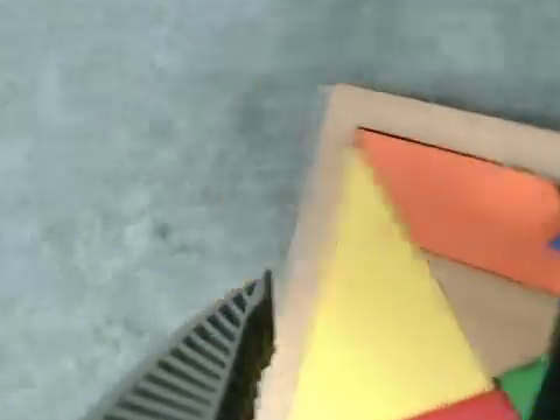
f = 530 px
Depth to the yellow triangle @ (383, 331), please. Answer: 148 mm
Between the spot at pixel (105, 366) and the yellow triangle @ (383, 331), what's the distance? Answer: 111 mm
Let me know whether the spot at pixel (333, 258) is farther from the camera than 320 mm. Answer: no
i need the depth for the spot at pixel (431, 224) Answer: 139 mm
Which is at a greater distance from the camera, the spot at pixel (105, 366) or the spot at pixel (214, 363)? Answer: the spot at pixel (105, 366)
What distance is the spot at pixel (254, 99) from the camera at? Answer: 162 mm
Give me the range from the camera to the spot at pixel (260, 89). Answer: 161 mm
